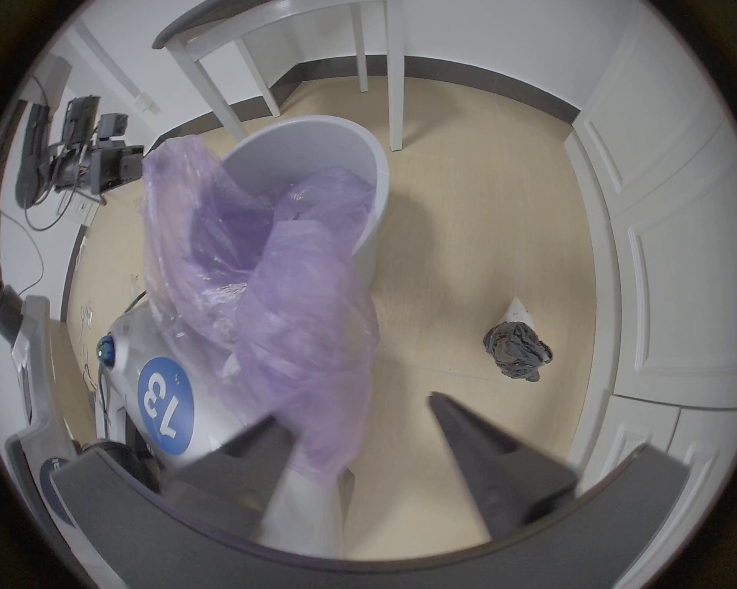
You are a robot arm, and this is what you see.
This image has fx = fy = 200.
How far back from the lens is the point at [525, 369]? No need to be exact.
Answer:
214 mm.
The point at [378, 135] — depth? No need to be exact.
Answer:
455 mm.
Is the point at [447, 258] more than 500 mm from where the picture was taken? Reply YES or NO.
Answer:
NO.
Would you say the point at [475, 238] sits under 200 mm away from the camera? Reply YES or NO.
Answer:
NO.
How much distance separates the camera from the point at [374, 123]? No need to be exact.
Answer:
467 mm.
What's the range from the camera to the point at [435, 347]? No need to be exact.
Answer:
348 mm.
